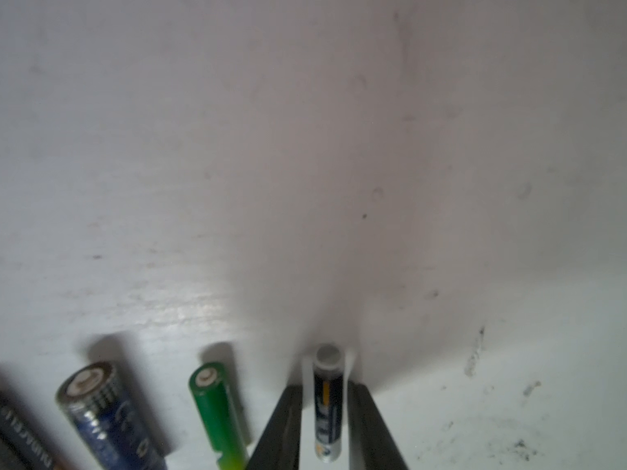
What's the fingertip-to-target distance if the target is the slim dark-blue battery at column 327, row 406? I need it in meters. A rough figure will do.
The gap from the gripper tips to the slim dark-blue battery at column 327, row 406 is around 0.01 meters.
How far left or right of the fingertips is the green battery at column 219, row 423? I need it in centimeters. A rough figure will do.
Compared with the fingertips, the green battery at column 219, row 423 sits off to the side by 3 centimeters left.
